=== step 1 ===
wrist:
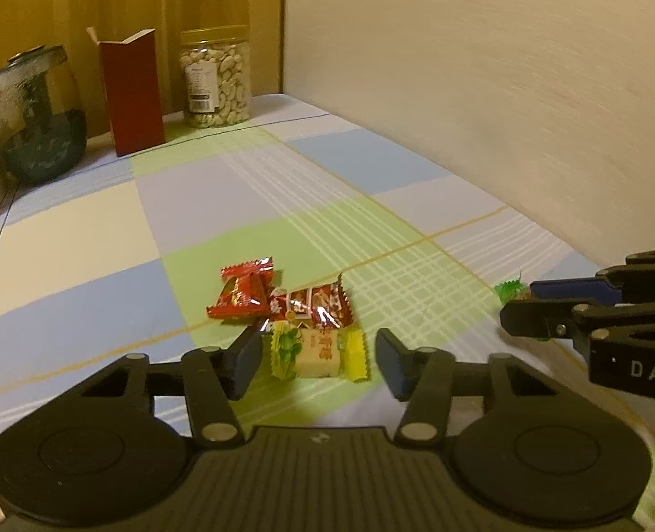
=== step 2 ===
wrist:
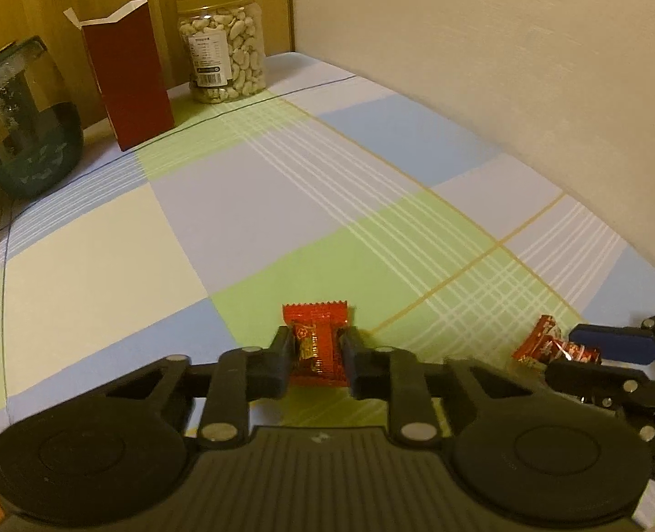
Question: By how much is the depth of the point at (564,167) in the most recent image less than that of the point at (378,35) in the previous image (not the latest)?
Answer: 3.9 in

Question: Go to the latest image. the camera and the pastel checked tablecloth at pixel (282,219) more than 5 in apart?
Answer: yes

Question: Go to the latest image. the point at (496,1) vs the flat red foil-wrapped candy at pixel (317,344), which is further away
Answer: the point at (496,1)

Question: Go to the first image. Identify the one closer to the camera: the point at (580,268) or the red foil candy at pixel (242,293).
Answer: the red foil candy at pixel (242,293)

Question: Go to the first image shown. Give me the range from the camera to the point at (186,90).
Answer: 15.4 in

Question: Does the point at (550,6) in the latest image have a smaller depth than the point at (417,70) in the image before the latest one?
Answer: yes

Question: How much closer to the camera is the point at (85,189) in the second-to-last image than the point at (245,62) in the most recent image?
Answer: 1.7 in

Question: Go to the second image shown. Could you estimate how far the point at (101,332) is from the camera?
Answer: 6.9 in

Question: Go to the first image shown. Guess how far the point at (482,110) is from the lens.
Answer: 11.2 in

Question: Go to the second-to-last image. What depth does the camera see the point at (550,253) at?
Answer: 9.5 in

